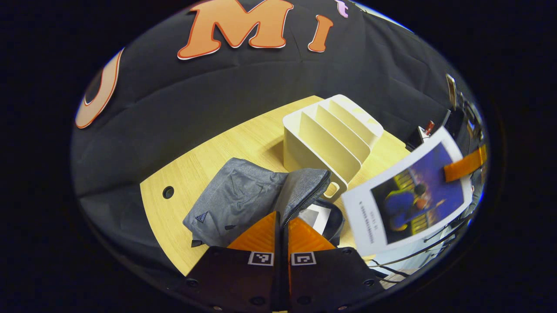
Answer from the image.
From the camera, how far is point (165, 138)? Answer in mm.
Its depth is about 380 millimeters.
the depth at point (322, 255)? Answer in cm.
Approximately 6.2 centimeters.
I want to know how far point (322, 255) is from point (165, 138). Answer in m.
Close to 0.560 meters.
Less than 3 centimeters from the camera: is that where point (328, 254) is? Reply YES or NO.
NO
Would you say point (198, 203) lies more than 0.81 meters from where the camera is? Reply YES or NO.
NO
